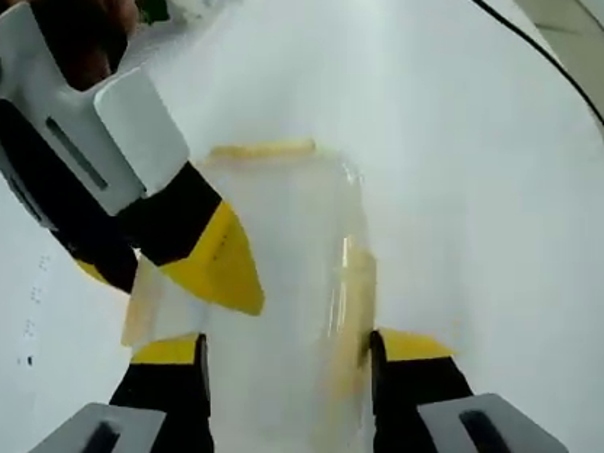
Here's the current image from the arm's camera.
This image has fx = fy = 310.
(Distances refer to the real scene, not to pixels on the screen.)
Distance (point column 298, row 365, point column 442, row 66): 28.7 cm
farther one between point column 173, row 98 and point column 324, row 237: point column 173, row 98
point column 298, row 365 or point column 442, row 66 in front: point column 298, row 365
point column 264, row 320 distance to camera: 19.9 cm
point column 426, row 13 z distance from camera: 28.8 cm
